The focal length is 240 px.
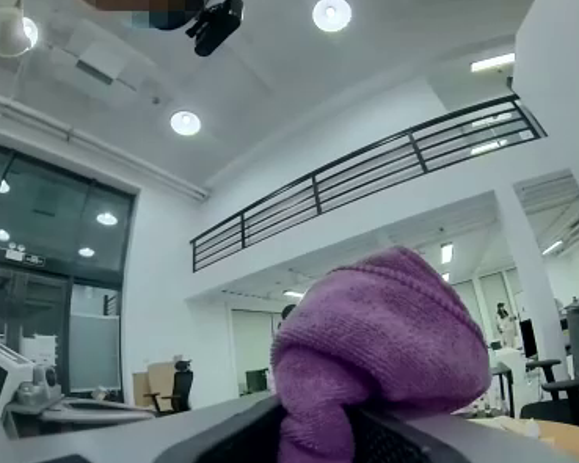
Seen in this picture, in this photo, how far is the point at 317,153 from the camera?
3.89 metres

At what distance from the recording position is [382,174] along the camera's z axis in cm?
303.9

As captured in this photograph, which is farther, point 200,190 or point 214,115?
point 200,190

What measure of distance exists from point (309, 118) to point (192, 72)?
2.10 meters

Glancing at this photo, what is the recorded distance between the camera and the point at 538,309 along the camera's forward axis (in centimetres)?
140.0

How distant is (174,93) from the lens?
3688 mm

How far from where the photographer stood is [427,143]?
2804mm

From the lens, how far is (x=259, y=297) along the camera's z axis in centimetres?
515.5

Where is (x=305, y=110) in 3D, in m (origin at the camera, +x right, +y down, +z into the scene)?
(0.243, -2.179, 4.151)

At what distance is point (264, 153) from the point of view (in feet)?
15.50

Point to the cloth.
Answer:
[364, 344]

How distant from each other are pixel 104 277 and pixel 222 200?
8.702 feet

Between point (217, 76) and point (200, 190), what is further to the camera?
point (200, 190)

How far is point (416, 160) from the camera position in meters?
2.82

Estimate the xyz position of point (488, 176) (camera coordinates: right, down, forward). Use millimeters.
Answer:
(2091, -683, 2047)

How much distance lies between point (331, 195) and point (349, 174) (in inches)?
15.05

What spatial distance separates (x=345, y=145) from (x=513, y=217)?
254.7 cm
